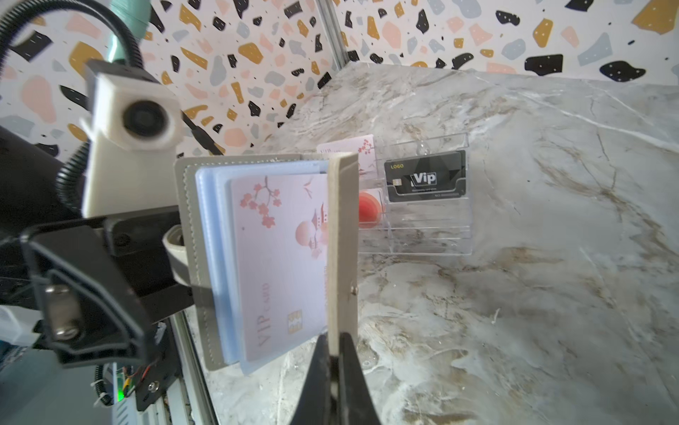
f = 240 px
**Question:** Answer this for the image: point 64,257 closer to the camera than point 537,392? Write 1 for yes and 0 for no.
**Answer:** 1

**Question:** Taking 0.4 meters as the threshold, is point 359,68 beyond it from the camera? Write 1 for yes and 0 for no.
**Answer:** 1

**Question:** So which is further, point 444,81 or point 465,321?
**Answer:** Point 444,81 sits farther back.

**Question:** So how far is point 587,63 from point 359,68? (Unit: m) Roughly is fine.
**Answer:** Just about 0.48 meters.

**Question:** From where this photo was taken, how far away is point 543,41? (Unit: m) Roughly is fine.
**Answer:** About 0.41 meters from the camera.

